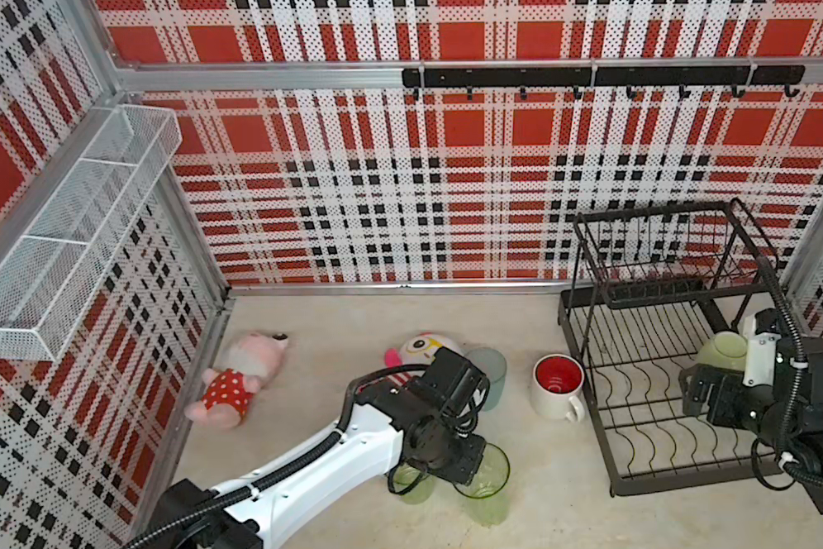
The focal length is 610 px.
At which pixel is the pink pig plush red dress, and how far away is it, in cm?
(249, 362), 104.7 cm
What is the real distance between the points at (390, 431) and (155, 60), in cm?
72.4
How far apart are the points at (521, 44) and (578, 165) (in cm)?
24.3
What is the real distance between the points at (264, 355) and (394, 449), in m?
0.549
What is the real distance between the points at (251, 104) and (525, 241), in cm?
55.6
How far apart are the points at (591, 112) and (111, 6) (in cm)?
72.1
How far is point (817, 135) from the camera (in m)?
1.013
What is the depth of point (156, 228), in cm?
106.7
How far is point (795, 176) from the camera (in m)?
1.085
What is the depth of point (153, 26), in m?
0.875
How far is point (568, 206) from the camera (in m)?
1.155
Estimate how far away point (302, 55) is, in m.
0.906
